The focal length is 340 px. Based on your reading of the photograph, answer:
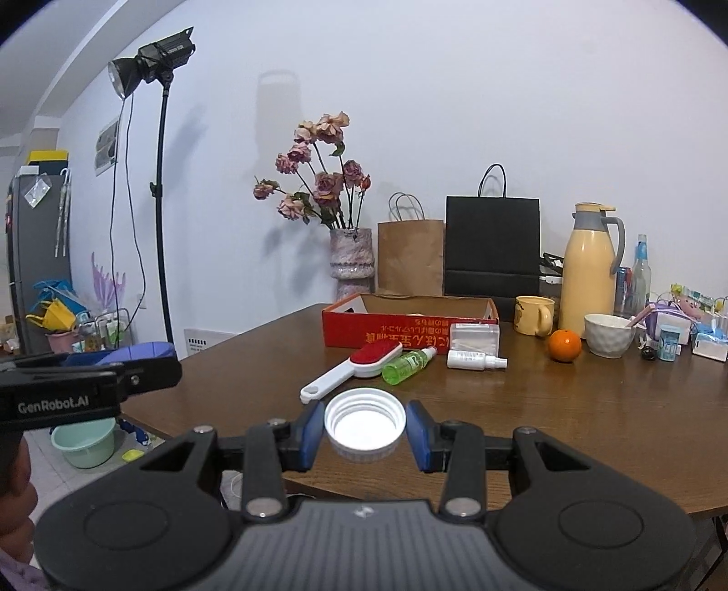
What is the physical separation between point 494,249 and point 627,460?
0.651 m

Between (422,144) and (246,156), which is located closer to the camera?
(422,144)

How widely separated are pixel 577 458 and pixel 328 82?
1.249m

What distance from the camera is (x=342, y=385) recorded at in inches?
18.88

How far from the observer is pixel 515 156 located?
81.1cm

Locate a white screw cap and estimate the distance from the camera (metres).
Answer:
(365, 421), 0.135 metres

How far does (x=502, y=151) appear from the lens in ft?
2.695

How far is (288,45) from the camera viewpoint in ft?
3.087

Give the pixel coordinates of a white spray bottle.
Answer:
[476, 360]

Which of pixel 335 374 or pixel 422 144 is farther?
pixel 422 144

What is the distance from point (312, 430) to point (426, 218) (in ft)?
3.082

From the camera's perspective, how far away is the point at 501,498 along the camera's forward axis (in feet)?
0.780

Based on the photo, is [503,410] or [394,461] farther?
[503,410]

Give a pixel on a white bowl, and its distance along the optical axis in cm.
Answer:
(609, 335), 51.2 cm

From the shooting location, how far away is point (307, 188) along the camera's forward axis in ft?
3.484

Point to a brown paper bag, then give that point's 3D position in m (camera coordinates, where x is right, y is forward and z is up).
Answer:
(410, 257), at (0.125, 0.938, 0.198)

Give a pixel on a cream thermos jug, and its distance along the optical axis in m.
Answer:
(589, 273), 0.617 m

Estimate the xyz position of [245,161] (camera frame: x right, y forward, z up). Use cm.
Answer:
(-46.1, 112.8, 63.9)

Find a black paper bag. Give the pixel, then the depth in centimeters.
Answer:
[492, 248], 80.9 centimeters

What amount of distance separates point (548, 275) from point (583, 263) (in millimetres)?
153

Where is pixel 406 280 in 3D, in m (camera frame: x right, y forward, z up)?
(0.115, 0.951, 0.134)

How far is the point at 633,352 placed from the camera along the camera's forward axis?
55.2 cm

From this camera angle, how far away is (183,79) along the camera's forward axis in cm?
113.8
